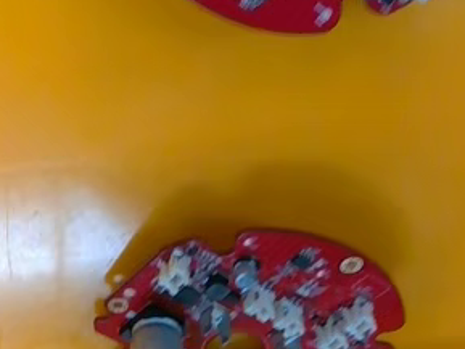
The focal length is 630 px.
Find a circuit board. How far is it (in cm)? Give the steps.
Position in the image: (266, 314)
Edges: (109, 312), (395, 330)
Span in the image = √((395 − 109)² + (330 − 312)²) = 287 px
Physical span ≈ 8.9 cm
Depth = focal length × physical span ÷ span in the image = 630 × 8.9 ÷ 287 = 19.5 cm
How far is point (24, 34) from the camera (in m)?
0.157
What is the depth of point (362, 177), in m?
0.183
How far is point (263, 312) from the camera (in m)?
0.182
